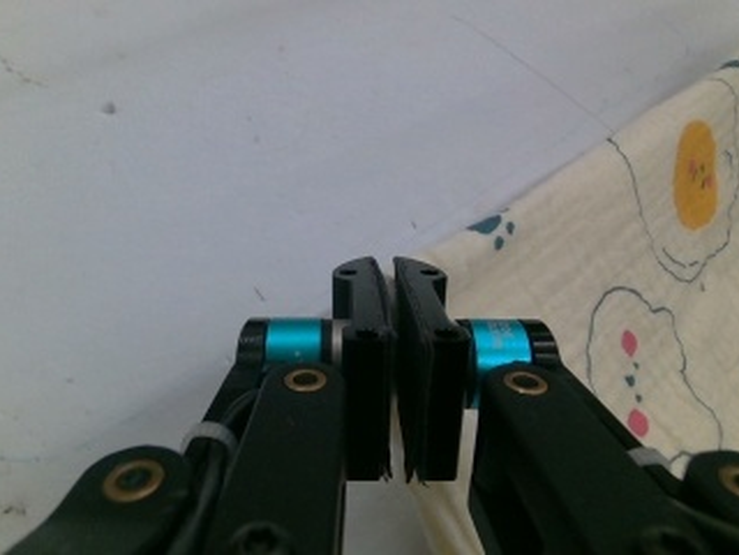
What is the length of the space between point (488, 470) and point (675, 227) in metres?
0.186

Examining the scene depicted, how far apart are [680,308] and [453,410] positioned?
0.159 meters

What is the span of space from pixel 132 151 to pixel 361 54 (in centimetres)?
12.2

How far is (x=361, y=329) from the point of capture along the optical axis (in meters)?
0.083

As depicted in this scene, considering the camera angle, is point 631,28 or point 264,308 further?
point 631,28

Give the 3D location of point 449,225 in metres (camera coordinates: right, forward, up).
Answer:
(0.030, 0.196, 0.020)

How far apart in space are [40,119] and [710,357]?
266 millimetres

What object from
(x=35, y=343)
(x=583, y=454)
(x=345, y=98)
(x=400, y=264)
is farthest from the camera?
(x=345, y=98)

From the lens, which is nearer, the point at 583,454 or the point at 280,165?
the point at 583,454

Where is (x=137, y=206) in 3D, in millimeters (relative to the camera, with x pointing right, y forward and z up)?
(-81, 169, 25)

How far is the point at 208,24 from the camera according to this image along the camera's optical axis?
232 mm

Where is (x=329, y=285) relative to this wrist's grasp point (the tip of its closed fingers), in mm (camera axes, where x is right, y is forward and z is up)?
(-16, 55, 5)

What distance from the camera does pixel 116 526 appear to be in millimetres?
48

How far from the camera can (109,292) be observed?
15.0 cm

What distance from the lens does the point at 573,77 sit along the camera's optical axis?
0.272m

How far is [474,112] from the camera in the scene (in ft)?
0.780

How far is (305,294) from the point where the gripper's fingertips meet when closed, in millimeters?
56

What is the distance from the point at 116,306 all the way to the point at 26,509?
0.058 metres

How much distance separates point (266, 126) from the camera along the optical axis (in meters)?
0.204

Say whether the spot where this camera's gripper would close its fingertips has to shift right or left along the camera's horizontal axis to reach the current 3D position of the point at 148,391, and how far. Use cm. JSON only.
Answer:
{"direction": "left", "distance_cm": 6.4}

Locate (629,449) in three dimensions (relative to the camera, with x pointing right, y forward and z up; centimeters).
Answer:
(3.2, 6.4, -2.1)

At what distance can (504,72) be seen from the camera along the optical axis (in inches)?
10.28

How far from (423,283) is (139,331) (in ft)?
0.307

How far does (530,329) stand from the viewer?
8.5cm

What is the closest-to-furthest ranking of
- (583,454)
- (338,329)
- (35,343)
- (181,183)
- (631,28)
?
(583,454) → (338,329) → (35,343) → (181,183) → (631,28)

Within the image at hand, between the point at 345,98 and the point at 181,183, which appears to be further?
the point at 345,98

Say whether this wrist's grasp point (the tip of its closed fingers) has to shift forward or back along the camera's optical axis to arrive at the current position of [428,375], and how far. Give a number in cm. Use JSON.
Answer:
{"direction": "back", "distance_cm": 3.4}
